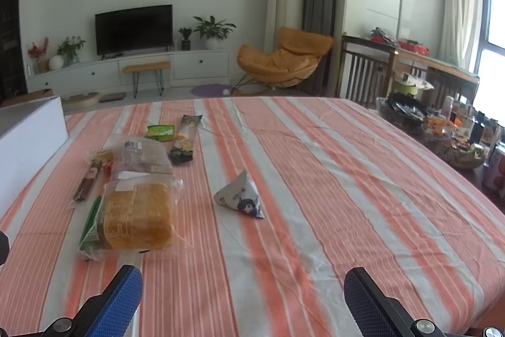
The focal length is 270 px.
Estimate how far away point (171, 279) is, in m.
0.250
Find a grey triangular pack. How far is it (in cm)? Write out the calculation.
Position in the image: (242, 197)
Edge pixels: (228, 183), (257, 218)
Span in the image = √((257 - 228)² + (218 - 183)²) = 45 px
Physical span ≈ 5.6 cm
Depth = focal length × physical span / span in the image = 270 × 5.6 / 45 = 33.6 cm
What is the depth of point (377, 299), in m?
0.080
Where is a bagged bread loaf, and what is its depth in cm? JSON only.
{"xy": [137, 214], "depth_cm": 24.9}
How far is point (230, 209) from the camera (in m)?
0.343
